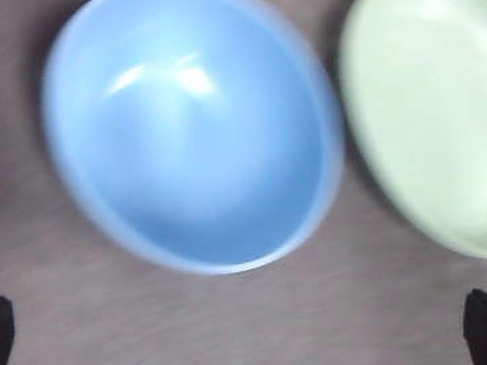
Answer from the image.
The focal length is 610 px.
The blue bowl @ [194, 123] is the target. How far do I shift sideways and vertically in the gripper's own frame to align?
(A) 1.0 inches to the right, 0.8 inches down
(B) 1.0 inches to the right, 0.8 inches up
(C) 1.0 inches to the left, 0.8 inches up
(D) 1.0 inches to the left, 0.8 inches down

D

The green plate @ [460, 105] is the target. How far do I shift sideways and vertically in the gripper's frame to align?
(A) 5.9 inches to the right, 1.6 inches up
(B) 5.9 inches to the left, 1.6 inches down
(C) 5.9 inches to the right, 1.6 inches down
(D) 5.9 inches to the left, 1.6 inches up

C

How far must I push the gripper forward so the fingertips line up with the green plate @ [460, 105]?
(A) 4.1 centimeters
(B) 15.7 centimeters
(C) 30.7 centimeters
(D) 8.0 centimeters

C

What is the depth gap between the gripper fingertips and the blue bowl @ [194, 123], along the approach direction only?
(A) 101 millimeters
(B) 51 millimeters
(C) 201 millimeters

C

